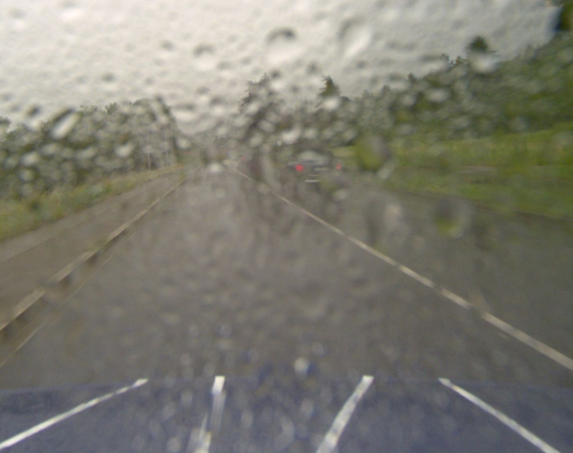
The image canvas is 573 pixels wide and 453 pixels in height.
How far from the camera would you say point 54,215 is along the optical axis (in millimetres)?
9918

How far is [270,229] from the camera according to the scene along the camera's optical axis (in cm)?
946

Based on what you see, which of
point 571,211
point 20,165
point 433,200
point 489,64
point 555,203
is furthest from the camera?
point 489,64

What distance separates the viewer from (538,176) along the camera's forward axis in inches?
652

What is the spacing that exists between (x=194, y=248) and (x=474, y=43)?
80742 mm

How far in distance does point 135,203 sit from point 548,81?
249 ft

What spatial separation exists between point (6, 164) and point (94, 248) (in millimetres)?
52419

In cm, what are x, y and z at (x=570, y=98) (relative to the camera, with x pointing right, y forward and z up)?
(3729, 6374, 1776)

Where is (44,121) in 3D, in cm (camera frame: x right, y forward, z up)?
(-3257, 5280, 1382)

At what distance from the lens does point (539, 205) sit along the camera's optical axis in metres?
11.0

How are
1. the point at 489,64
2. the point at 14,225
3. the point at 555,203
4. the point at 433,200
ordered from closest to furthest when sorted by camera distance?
the point at 14,225
the point at 555,203
the point at 433,200
the point at 489,64

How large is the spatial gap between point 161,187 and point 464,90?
236ft

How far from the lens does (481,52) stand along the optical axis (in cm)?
7415

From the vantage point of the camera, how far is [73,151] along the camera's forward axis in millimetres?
50750

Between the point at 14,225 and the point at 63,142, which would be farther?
the point at 63,142

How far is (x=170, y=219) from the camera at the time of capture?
11.3 meters

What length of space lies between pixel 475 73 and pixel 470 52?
4.03 m

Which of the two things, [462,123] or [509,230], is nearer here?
[509,230]

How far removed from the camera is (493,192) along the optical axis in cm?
1346

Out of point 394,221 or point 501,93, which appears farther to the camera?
point 501,93

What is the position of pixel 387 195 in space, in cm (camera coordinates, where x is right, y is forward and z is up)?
(282, 1375, 101)

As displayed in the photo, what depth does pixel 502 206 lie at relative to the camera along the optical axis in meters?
10.9

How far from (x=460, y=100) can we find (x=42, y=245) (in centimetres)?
7944
